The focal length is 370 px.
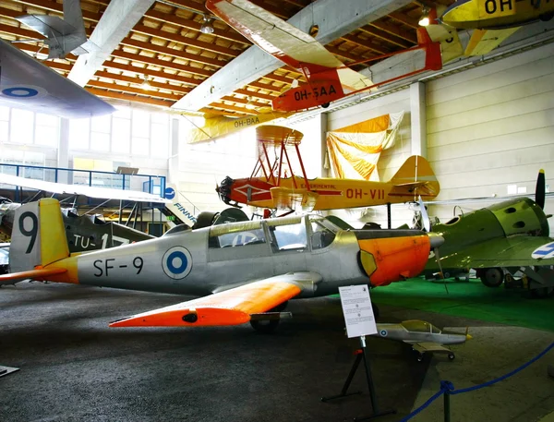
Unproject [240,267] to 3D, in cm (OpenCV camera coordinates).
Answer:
(-55, 85, 562)

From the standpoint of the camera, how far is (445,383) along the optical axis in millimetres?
2252

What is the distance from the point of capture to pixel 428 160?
549 inches

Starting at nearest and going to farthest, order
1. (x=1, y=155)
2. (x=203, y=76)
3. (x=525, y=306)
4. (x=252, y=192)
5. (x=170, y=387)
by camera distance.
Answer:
(x=170, y=387), (x=525, y=306), (x=252, y=192), (x=203, y=76), (x=1, y=155)

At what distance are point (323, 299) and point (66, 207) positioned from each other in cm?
1202

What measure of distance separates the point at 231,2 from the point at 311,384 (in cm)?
686

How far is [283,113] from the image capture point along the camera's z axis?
44.1 ft

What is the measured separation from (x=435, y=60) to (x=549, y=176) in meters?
4.92

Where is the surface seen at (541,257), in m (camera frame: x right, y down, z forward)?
(4.49, 0.78, 6.36)

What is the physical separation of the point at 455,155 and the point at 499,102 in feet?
6.84

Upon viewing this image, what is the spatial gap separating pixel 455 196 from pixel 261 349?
35.9 ft

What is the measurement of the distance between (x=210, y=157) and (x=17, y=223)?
1851cm

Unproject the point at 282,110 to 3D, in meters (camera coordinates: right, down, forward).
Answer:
(0.15, -2.95, 10.99)

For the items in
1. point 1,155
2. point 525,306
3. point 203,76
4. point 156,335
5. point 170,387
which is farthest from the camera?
point 1,155

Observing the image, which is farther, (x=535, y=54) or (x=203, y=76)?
(x=203, y=76)

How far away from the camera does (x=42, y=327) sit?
219 inches

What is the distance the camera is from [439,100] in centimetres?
1377

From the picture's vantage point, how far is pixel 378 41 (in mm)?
13023

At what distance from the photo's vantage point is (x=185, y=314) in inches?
117

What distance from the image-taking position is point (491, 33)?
9.41 metres

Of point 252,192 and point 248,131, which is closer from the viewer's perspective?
point 252,192

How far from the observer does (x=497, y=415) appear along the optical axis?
2.74 metres
